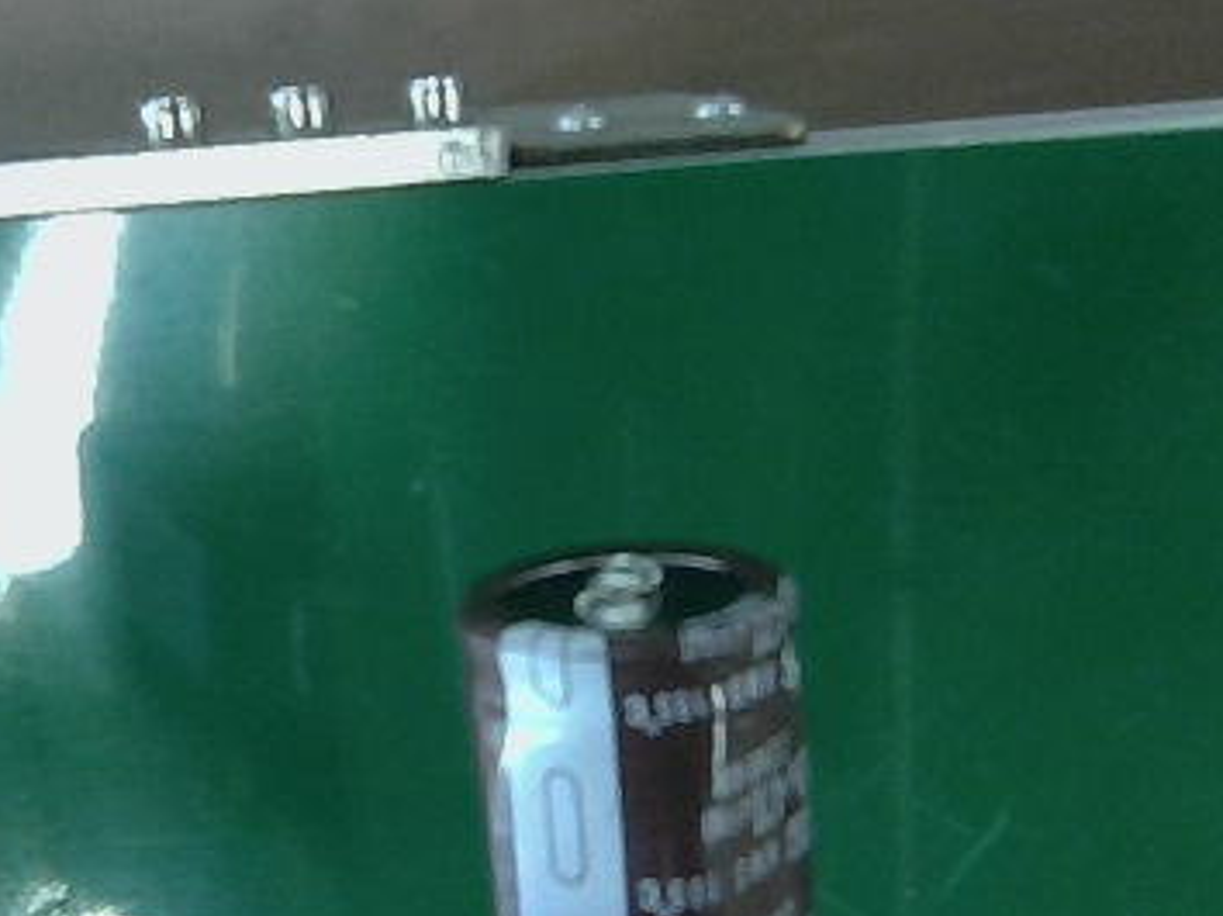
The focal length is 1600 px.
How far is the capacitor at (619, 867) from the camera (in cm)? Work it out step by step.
Real size ≈ 2.8 cm
Edges: (495, 876), (806, 855)
Size in pixels = √((806 - 495)² + (876 - 855)²) = 312 px
Depth = focal length × real size / size in pixels = 1600 × 2.8 / 312 = 14.4 cm
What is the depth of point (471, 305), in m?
0.18
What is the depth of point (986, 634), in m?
0.20
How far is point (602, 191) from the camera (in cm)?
17.6
